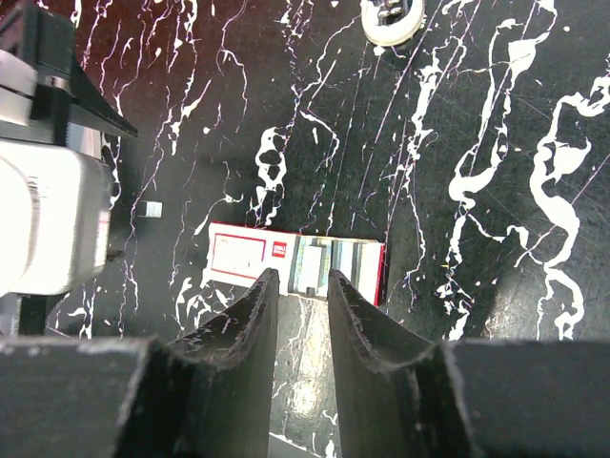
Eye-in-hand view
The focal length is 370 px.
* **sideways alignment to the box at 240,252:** 0.043 metres left
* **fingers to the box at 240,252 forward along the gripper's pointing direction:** 0.070 metres
